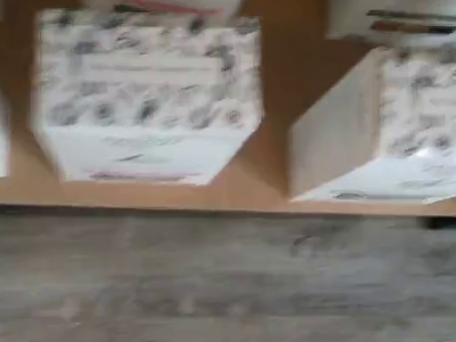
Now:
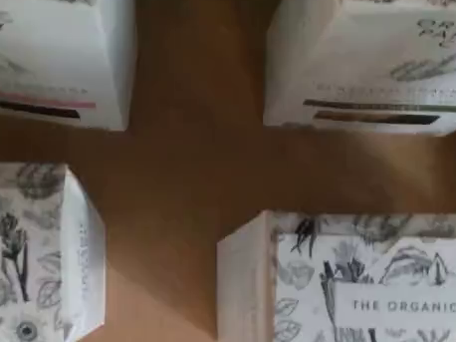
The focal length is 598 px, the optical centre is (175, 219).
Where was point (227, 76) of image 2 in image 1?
[298, 0]
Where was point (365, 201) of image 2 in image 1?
hidden
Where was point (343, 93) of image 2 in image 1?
[396, 3]
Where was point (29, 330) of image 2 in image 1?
[236, 114]
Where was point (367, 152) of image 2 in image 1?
hidden
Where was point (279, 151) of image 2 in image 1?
[337, 57]
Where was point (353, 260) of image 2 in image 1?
[430, 75]
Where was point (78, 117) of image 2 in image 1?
hidden
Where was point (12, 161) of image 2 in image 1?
hidden
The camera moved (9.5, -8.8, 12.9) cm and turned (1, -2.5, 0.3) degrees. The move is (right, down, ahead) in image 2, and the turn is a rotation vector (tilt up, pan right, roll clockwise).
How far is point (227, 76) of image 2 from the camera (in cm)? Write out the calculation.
Same point in image 1: (298, 0)
Lens distortion: small
Without the rotation = (298, 0) rotated by (-1, 2.5, -0.3) degrees = (323, 9)
Shift in x = 323 - 227 = 96 px
Pixels from centre = 323 - 175 = 148 px
Depth = (focal length * move right - pixels from centre * move ahead) / shift = (598 * 9.5 - 148 * 12.9) / 96 = (5681 - 1909.2) / 96 = 3771.8 / 96 = 39.3 cm
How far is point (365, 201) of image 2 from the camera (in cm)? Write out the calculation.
Same point in image 1: hidden, so can't triangulate
Depth ≈ 39.4 cm
